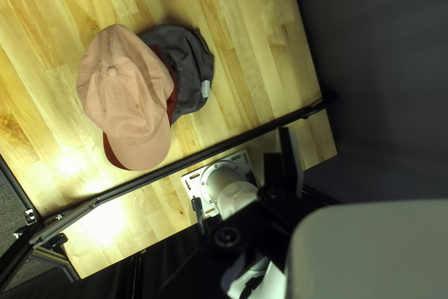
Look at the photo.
object width the pink hat at 124,78: 167 mm.
